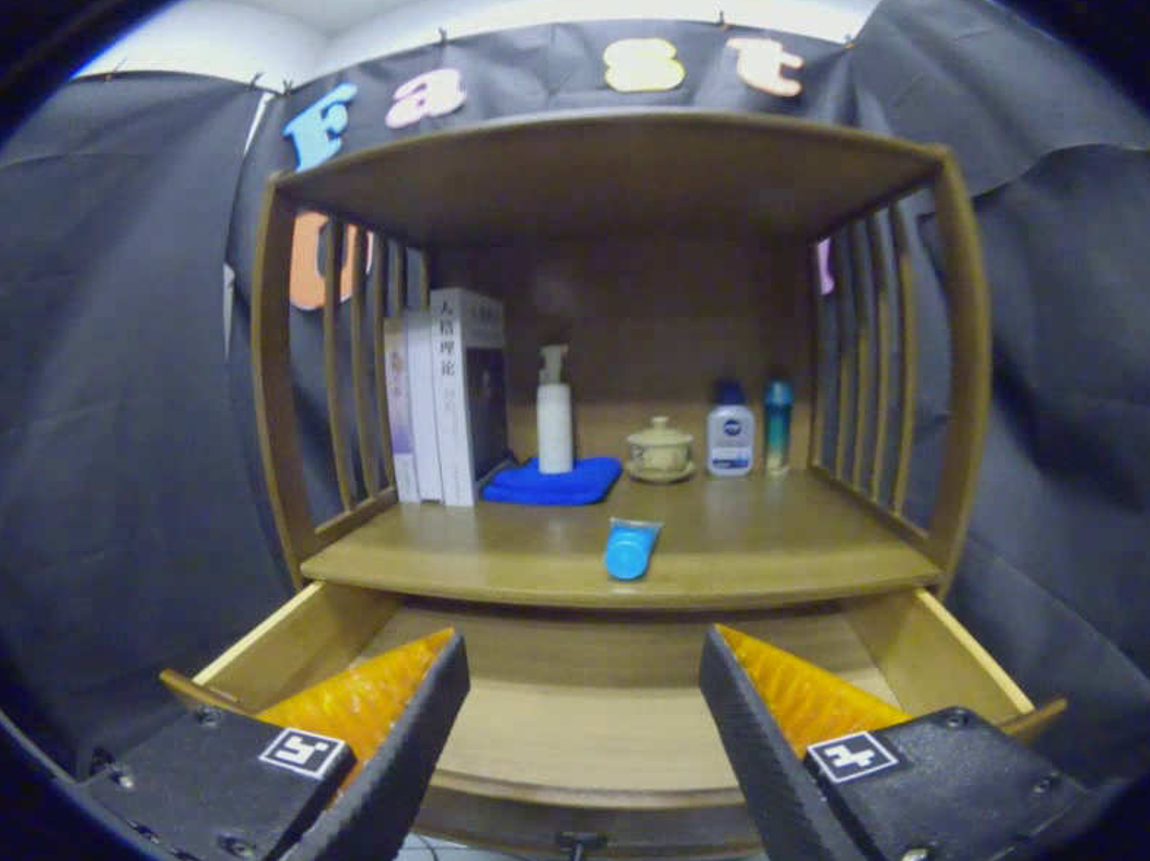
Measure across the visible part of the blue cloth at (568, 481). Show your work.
Real span ≈ 14.8 cm
Edges: (487, 483), (614, 480)
Span in the image = √((614 − 487)² + (483 − 480)²) = 127 px
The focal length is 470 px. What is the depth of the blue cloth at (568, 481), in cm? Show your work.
Distance from the camera = focal length × real span ÷ span in the image = 470 × 14.8 ÷ 127 = 54.8 cm
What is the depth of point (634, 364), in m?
0.622
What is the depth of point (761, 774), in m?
0.077
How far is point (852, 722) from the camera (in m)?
0.080
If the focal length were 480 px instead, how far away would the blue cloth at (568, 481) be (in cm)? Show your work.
Distance from the camera = focal length × real span ÷ span in the image = 480 × 14.8 ÷ 127 = 55.9 cm
